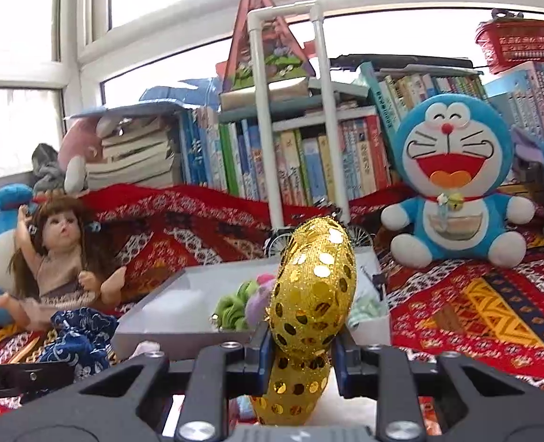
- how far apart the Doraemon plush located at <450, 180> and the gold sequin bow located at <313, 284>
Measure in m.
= 0.386
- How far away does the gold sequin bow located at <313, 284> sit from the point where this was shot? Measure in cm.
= 10.5
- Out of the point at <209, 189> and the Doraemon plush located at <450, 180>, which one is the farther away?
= point at <209, 189>
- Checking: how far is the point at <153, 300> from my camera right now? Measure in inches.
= 17.6
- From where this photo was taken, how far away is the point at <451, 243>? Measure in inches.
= 17.3
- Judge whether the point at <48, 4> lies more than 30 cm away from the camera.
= yes
